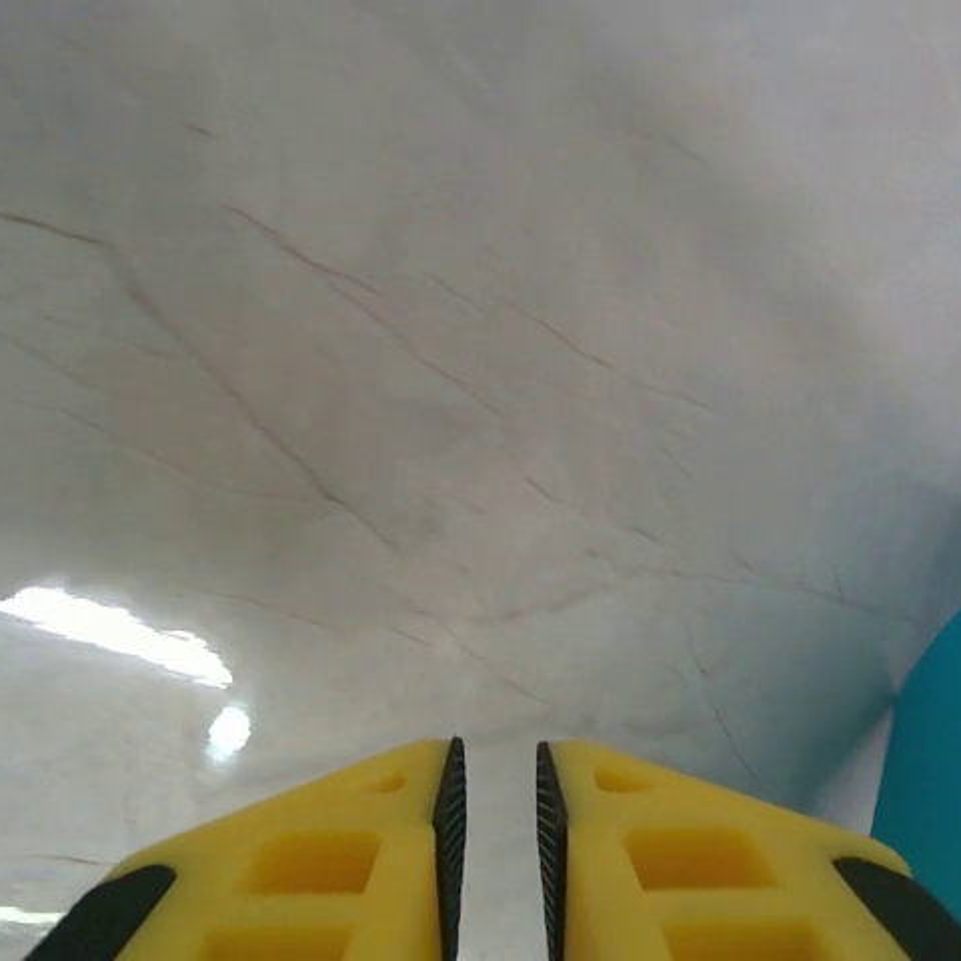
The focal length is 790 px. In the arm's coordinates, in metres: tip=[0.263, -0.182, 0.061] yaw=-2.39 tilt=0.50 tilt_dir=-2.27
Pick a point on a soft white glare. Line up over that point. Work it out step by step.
Soft white glare: pixel (75, 619)
Going straight down, the gripper lands at: (372, 611)
Gap right in the image ≈ -0.042 m
Gap up in the image ≈ 0.011 m
Image right, in the arm's axes = (cos(yaw), sin(yaw)) = (cos(-2.39), sin(-2.39)) = (-0.731, -0.683)
Image up, in the arm's axes = (-sin(yaw), cos(yaw)) = (0.683, -0.731)
Move = gap right × image right + gap up × image up = -0.042 × (-0.731, -0.683) + 0.011 × (0.683, -0.731) = (0.038, 0.021) m
Goal = tip + move = (0.263, -0.182) + (0.038, 0.021) = (0.301, -0.161) m
Distance to move = √(0.038² + 0.021²) = 0.043 m
Lined up before moving (within 0.02 m)? 0.043 ≥ 0.02, so no
